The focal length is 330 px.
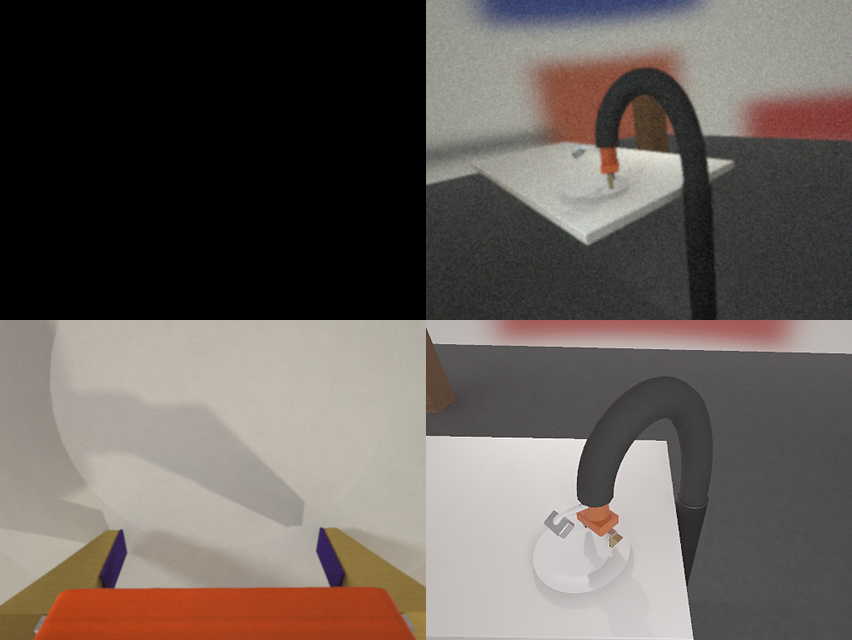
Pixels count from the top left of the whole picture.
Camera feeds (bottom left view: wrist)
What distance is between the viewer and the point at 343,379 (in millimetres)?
117

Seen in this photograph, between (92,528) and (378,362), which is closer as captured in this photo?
(378,362)

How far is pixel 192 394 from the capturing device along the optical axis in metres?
0.120

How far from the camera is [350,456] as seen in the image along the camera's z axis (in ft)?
0.432

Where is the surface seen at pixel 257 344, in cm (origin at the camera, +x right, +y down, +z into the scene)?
(1.5, -4.6, 11.2)

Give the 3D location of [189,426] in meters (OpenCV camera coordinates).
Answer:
(-0.009, -0.020, 0.126)

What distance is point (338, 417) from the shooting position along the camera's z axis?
0.407 ft

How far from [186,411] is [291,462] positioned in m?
0.047

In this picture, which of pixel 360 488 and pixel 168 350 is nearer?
pixel 168 350

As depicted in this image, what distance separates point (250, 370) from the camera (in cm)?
11.6

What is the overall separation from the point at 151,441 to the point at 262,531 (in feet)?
0.210

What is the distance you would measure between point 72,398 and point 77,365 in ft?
0.040

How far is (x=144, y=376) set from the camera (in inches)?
4.60

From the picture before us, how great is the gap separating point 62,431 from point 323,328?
0.336 feet

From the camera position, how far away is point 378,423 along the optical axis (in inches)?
4.92

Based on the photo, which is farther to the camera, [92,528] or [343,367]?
[92,528]

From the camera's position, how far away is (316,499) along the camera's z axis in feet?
0.463

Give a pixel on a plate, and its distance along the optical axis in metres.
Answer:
(212, 445), 0.129 metres
